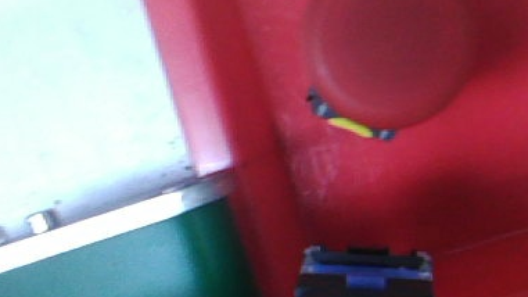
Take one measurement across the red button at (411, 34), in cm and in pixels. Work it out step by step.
Real span ≈ 3.7 cm
Endpoints: (305, 49), (471, 26)
Apparent span = √((471 − 305)² + (49 − 26)²) = 168 px
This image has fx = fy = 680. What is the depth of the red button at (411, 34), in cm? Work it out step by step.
Distance from the camera = focal length × real span ÷ apparent span = 680 × 3.7 ÷ 168 = 15.0 cm
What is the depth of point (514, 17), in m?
0.223
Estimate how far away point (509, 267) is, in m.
0.216
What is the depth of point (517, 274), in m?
0.212
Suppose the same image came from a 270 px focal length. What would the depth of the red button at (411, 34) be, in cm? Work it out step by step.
Distance from the camera = focal length × real span ÷ apparent span = 270 × 3.7 ÷ 168 = 5.9 cm
